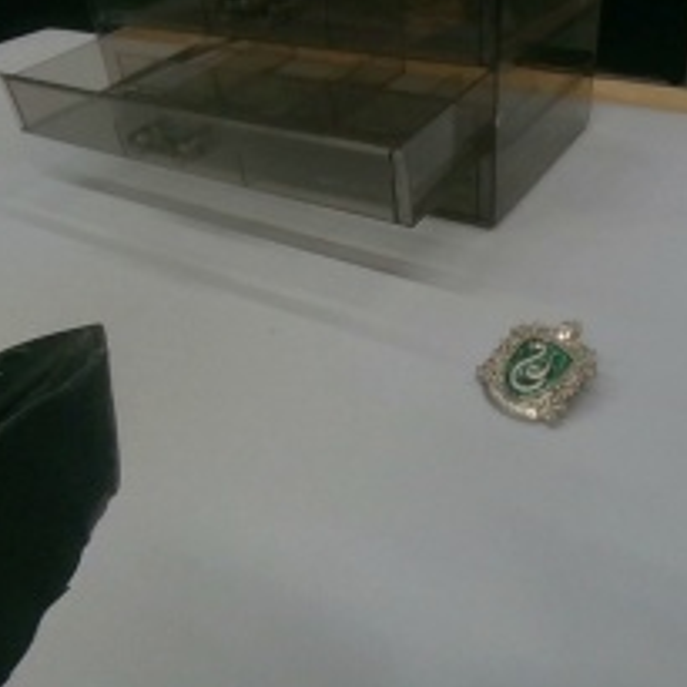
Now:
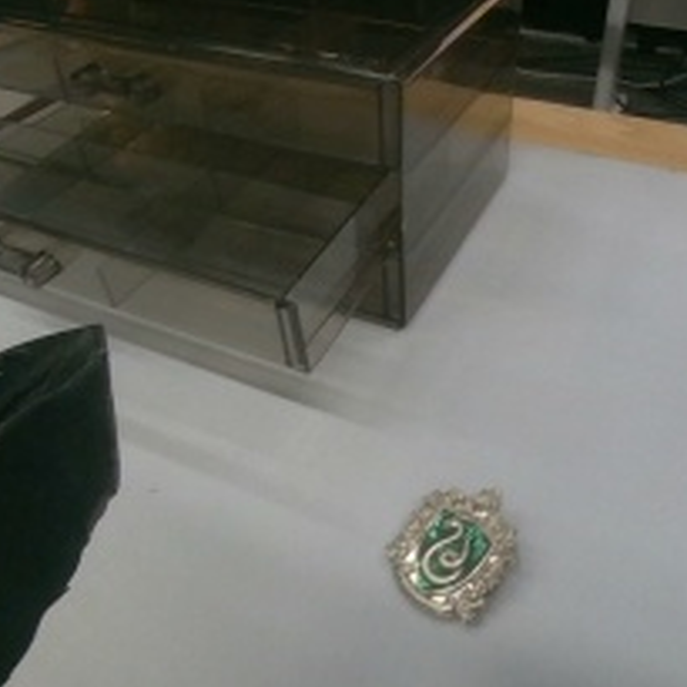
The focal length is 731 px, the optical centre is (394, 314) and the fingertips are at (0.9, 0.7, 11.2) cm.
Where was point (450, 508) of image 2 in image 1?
[535, 335]
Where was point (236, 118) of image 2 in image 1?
[354, 35]
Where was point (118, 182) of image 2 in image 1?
[248, 108]
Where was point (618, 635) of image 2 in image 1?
out of view
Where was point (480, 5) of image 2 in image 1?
out of view
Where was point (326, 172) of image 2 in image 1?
[431, 80]
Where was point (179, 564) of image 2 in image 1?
[293, 379]
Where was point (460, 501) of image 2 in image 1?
[544, 329]
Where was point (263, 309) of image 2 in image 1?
[378, 156]
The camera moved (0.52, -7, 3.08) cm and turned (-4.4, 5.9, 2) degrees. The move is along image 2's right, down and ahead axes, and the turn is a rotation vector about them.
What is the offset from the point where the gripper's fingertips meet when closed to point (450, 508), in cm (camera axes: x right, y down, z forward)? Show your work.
Match in image 1: (535, 335)
Lens distortion: small
With the camera's turn undone = (535, 335) rotated by (4.4, -5.9, -2) degrees = (458, 275)
Parallax in y = 275 - 508 = -233 px
Pixels from centre = 275 - 314 = -39 px
Depth = (focal length × move down - pixels from centre × move ahead) / parallax = (731 × (-7) - (-39) × 3.08) / (-233) = (-5117 - (-120.12)) / (-233) = -4996.88 / (-233) = 21.4 cm
Right of the camera = (x - centre x) × depth / focal length = (450 - 394) × 21.4 / 731 = 1.6 cm
Down from the camera = (y - centre y) × depth / focal length = (508 - 314) × 21.4 / 731 = 5.7 cm
From the fingertips = (right, down, depth) - fingertips = (1.6, 5.7, 21.4) - (0.9, 0.7, 11.2) = (0.7, 5.0, 10.2) cm
Between the fingers? no
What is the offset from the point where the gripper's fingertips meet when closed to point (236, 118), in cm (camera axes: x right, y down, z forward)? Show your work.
Match in image 1: (354, 35)
Lens distortion: small
With the camera's turn undone = (354, 35) rotated by (4.4, -5.9, -2) degrees = (264, -32)
Parallax in y = -32 - 118 = -150 px
Pixels from centre = -32 - 314 = -346 px
Depth = (focal length × move down - pixels from centre × move ahead) / parallax = (731 × (-7) - (-346) × 3.08) / (-150) = (-5117 - (-1065.68)) / (-150) = -4051.32 / (-150) = 27.0 cm
Right of the camera = (x - centre x) × depth / focal length = (236 - 394) × 27.0 / 731 = -5.8 cm
Down from the camera = (y - centre y) × depth / focal length = (118 - 314) × 27.0 / 731 = -7.2 cm
From the fingertips = (right, down, depth) - fingertips = (-5.8, -7.2, 27.0) - (0.9, 0.7, 11.2) = (-6.7, -7.9, 15.8) cm
Between the fingers? no
